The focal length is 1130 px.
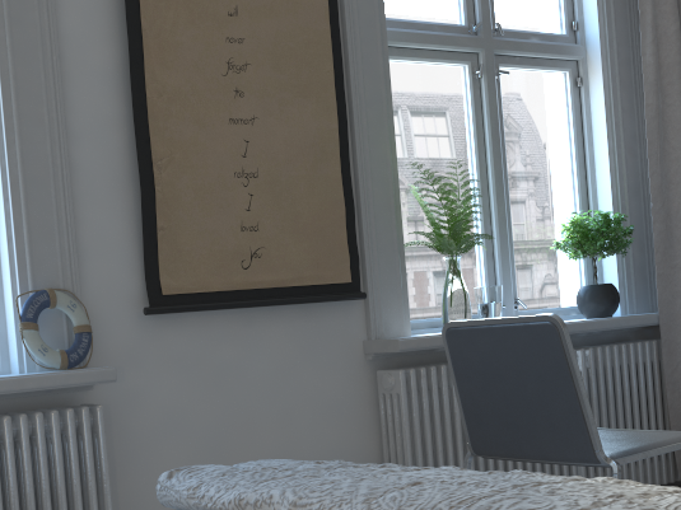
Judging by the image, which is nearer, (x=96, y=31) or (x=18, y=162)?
(x=18, y=162)

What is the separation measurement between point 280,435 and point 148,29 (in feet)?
4.17

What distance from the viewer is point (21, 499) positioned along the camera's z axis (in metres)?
2.86

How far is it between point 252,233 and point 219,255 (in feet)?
0.44

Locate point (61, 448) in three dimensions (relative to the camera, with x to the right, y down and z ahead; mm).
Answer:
(-732, 507, 2895)

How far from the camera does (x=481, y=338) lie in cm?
286

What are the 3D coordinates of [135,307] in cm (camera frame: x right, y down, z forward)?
(-59, 15, 322)

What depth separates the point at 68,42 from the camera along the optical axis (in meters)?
3.18

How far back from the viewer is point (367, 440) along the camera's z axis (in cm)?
366

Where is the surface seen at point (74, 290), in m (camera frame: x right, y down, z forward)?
(-0.74, 0.10, 3.09)

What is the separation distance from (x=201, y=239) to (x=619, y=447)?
4.33ft

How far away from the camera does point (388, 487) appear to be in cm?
138

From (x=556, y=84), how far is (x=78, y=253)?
7.14ft

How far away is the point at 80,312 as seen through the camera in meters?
3.07

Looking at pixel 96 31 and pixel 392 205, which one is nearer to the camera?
pixel 96 31

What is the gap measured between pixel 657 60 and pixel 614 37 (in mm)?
261

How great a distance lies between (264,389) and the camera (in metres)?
3.44

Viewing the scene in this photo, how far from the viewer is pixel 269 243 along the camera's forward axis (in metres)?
3.47

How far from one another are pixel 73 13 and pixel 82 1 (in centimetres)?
5

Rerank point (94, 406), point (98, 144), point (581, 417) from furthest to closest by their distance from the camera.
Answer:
point (98, 144) > point (94, 406) > point (581, 417)

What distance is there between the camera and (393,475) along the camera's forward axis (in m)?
1.48

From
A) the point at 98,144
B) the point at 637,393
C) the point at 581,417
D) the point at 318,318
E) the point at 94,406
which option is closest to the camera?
the point at 581,417

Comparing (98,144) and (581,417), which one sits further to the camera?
(98,144)
